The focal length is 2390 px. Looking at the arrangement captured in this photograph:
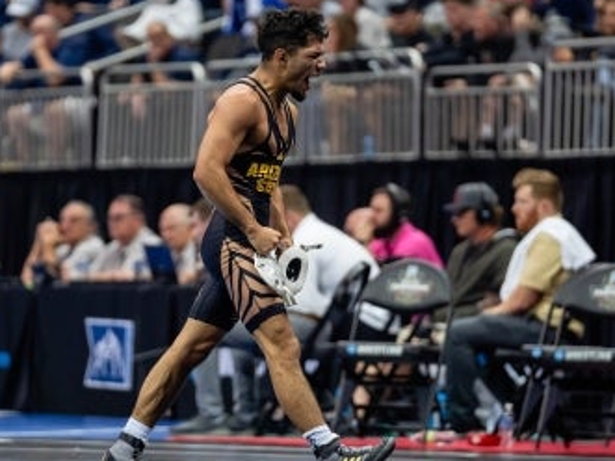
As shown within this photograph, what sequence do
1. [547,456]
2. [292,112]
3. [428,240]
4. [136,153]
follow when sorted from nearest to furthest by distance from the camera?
[292,112] → [547,456] → [428,240] → [136,153]

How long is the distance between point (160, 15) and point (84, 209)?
3181 millimetres

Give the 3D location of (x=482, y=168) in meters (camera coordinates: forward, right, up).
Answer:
(18.50, 1.35, 0.48)

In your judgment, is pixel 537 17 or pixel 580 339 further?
pixel 537 17

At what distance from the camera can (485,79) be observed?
1900cm

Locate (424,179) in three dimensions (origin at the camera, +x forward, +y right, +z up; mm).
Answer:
(18864, 923, 403)

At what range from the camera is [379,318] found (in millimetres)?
17149

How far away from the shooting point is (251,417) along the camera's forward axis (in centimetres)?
1687

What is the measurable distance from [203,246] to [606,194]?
726 cm

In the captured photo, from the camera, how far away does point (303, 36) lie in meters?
11.0

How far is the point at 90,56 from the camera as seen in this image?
2327 centimetres

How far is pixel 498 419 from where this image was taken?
53.8ft

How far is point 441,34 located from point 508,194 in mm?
2138

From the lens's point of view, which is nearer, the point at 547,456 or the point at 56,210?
the point at 547,456

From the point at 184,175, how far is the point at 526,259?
5297 mm

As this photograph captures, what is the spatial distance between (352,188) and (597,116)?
7.98 feet

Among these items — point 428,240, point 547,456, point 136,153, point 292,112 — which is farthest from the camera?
point 136,153

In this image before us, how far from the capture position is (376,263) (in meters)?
17.4

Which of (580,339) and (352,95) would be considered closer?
(580,339)

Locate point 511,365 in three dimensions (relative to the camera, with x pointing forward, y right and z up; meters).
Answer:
(16.12, 1.38, -0.91)

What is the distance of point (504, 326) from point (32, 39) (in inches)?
344

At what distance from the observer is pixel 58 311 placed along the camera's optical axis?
20074 mm

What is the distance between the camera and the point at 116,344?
63.7ft
